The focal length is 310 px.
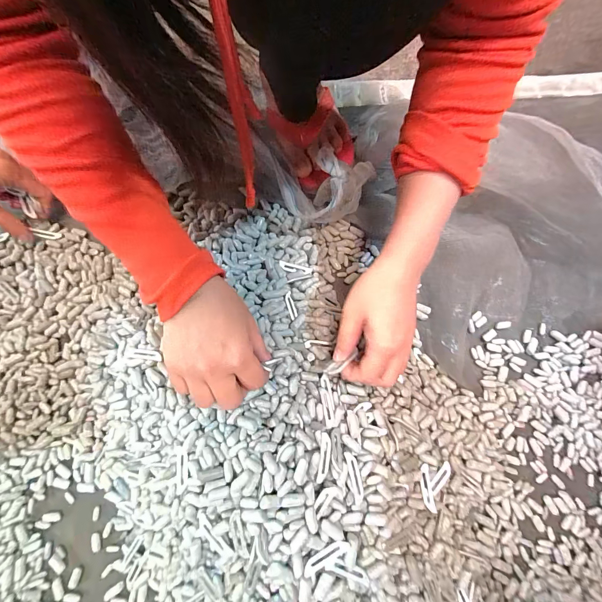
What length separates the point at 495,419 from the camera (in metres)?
0.361

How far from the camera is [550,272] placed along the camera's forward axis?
16.23 inches

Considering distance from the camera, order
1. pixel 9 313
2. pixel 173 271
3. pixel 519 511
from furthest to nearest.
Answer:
pixel 9 313 > pixel 519 511 > pixel 173 271

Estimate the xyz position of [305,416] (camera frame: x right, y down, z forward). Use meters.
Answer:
(0.004, 0.113, 0.303)

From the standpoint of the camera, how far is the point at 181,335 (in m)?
0.250

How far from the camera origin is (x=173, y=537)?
295mm

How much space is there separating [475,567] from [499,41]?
0.461 m

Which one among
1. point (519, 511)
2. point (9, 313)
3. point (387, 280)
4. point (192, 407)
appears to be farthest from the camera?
point (9, 313)

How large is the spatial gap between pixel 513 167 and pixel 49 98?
473 millimetres

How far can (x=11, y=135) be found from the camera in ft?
0.689

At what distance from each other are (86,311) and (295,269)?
0.859 feet

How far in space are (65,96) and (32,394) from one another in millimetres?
324

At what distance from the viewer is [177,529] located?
0.296 m

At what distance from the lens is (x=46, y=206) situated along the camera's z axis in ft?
1.257

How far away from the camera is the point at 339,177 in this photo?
345mm

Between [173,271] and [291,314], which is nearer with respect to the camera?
[173,271]

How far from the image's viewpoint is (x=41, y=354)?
0.372m

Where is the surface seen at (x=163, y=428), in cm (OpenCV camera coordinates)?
(-14.1, 13.0, 31.6)

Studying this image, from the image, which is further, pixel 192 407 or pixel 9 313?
pixel 9 313

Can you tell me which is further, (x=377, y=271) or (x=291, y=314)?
(x=291, y=314)

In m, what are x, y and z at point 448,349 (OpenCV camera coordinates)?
(0.175, 0.057, 0.368)

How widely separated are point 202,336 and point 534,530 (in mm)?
412

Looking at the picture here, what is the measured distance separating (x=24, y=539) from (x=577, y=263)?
2.357 feet
